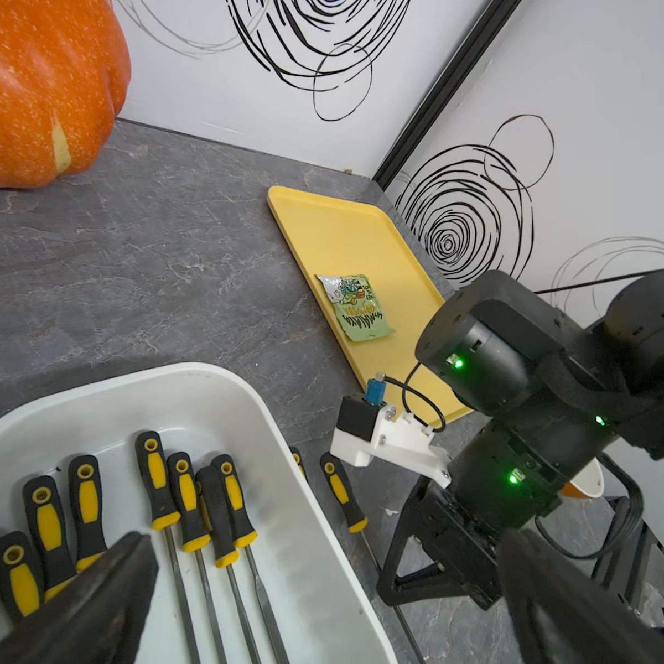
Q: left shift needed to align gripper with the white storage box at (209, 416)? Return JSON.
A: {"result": true}
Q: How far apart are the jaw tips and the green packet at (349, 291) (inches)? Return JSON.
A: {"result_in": 16.4}
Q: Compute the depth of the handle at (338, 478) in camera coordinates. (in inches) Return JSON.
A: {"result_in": 12.5}
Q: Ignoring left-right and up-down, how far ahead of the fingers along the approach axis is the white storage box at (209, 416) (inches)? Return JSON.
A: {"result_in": 6.5}
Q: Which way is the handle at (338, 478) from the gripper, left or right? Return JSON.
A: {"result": "right"}
